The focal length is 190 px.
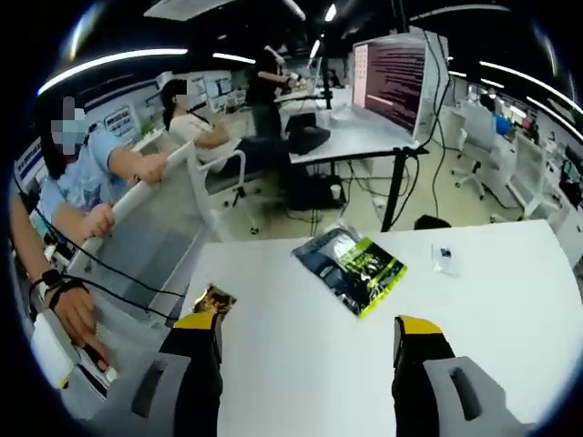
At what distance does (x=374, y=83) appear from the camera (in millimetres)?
351

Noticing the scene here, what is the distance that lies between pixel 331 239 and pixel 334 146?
16.9 centimetres

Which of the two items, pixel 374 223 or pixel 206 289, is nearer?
pixel 206 289

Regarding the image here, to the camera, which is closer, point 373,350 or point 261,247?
point 373,350

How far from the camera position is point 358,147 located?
31.6 cm

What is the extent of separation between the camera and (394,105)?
12.10 inches

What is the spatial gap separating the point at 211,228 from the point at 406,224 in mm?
1325

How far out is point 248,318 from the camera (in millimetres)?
244

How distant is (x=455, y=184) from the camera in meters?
1.676

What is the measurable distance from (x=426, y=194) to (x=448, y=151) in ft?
5.370

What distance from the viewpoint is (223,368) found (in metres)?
0.189

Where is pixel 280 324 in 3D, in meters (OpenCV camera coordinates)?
(-0.031, 0.130, 0.235)

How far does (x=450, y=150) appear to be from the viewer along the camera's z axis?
2293 mm

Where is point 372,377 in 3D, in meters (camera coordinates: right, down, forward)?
(0.084, 0.182, 0.171)

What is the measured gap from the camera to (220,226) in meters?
0.677

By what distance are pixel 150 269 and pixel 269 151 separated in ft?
3.223

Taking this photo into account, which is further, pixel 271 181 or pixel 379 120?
pixel 271 181
